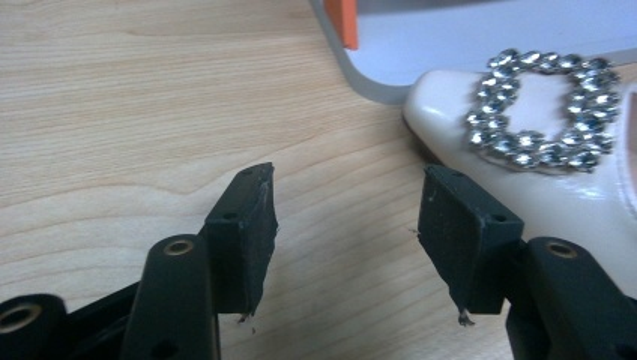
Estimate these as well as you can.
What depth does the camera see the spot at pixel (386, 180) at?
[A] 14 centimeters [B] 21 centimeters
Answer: A
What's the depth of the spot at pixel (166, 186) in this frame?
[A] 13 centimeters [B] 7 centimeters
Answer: A
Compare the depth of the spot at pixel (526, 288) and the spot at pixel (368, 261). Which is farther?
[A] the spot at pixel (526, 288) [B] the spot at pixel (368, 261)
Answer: B
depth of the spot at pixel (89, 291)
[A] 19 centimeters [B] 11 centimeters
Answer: B
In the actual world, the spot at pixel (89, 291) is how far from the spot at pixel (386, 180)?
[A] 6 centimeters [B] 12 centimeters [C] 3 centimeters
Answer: B
